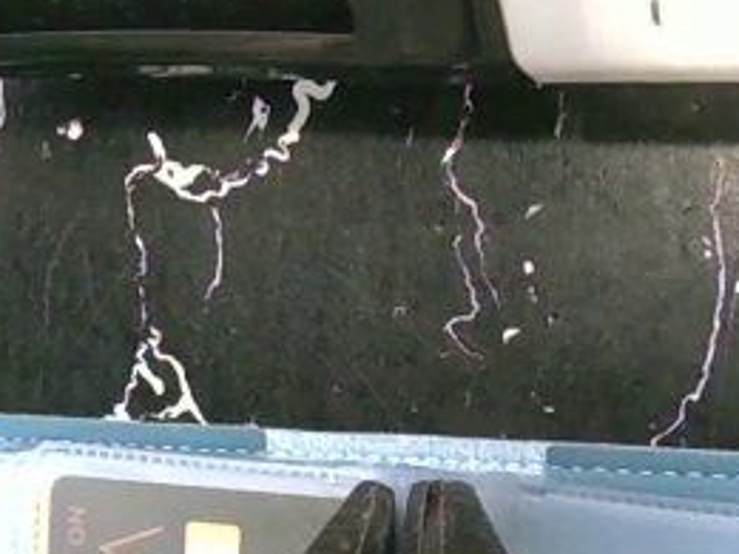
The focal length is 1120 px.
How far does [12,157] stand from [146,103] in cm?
2.6

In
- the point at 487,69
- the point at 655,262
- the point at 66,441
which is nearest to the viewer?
the point at 487,69

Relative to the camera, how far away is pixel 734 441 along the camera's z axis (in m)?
0.138

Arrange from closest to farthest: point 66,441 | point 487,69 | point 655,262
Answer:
point 487,69
point 655,262
point 66,441

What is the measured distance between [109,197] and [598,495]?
0.087 metres

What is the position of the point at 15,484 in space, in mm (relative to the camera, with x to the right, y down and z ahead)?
(-53, 31, 170)

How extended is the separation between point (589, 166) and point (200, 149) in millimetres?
58

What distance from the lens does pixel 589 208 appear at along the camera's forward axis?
0.480 feet

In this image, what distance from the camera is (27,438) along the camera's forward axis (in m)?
0.172

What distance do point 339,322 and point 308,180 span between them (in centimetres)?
2.1

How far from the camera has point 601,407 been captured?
14.5 centimetres

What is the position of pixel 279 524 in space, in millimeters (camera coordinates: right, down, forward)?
(-12, 34, 154)

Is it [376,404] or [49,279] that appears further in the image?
[49,279]

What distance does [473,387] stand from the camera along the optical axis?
15.2cm

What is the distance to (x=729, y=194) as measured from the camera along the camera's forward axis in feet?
0.457

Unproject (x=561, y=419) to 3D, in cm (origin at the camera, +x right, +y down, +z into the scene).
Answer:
(2.6, 1.9, 14.7)

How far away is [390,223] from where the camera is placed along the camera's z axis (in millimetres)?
157

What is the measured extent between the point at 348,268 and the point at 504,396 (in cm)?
2.9

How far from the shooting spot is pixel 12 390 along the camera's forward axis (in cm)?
18.2

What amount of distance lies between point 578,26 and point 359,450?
7.0 centimetres

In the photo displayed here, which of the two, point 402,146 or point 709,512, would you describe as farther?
point 402,146

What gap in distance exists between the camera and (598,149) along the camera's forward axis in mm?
146

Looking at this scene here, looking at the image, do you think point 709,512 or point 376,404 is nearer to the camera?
point 709,512
